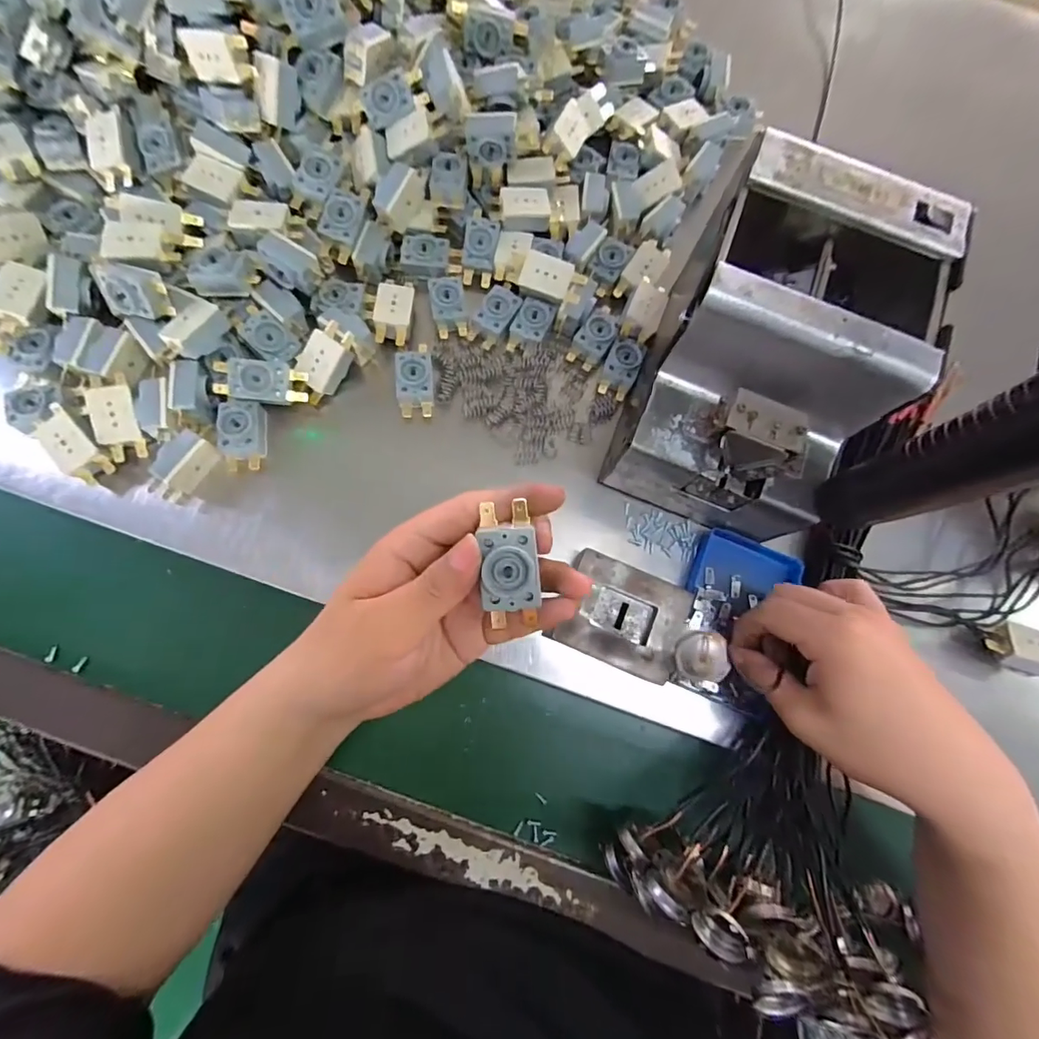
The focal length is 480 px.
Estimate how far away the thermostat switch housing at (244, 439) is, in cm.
34.1
